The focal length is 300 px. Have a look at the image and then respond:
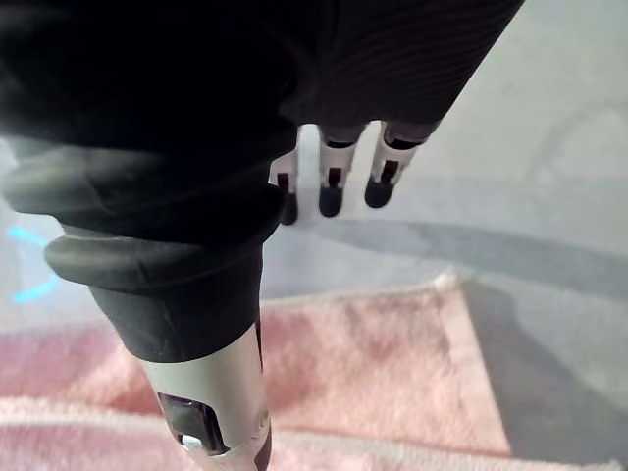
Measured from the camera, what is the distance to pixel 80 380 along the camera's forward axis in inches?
7.34

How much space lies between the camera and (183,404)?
7.5 centimetres

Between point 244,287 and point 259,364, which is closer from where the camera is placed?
point 244,287

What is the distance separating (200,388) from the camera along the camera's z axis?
0.074 m

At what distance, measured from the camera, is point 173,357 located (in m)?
0.068

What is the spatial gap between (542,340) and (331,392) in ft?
0.489

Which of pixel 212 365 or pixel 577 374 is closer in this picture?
pixel 212 365

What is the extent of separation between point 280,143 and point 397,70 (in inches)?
1.13

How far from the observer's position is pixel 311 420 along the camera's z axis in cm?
17.2

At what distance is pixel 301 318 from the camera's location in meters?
0.189

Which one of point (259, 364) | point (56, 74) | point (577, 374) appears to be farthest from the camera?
point (577, 374)

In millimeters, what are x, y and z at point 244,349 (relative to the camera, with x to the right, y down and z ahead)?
(-16, 26, 77)

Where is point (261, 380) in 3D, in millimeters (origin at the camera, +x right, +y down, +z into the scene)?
(-14, 41, 92)

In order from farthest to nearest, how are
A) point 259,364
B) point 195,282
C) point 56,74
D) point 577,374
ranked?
point 577,374, point 259,364, point 195,282, point 56,74

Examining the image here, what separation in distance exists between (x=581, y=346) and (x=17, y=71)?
29.6 centimetres

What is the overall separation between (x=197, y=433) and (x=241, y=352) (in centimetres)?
2.6

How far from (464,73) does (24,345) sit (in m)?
0.263

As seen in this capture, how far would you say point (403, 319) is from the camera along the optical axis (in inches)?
7.56

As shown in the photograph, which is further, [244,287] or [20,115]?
[244,287]

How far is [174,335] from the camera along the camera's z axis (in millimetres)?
65

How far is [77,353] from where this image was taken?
0.187 meters

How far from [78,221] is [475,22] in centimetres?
7.5

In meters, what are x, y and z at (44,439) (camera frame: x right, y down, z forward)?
(-0.135, 0.099, 0.151)
